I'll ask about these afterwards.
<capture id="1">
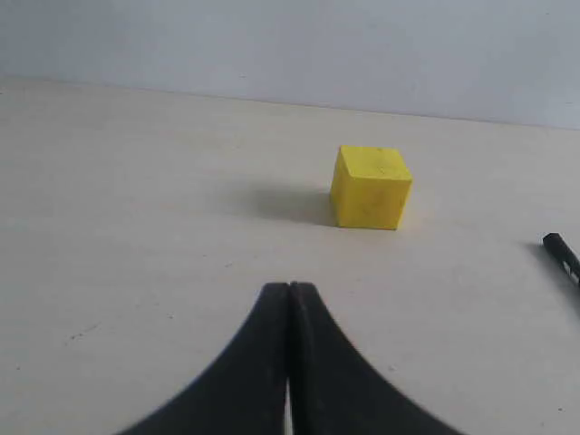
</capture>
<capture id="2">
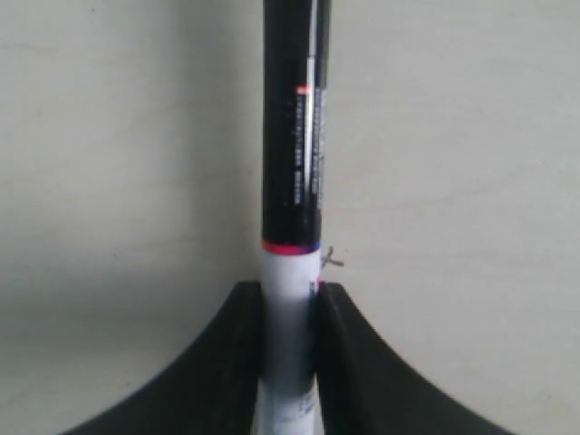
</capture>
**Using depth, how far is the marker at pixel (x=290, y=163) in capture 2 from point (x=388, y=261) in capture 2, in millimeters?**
48mm

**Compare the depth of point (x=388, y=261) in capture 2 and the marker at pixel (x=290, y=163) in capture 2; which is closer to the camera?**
the marker at pixel (x=290, y=163) in capture 2

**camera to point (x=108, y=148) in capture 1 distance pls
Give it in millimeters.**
509mm

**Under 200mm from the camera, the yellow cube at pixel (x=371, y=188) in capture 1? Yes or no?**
no

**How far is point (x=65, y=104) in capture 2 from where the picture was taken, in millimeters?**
121mm

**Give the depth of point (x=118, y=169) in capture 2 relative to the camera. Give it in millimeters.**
123mm

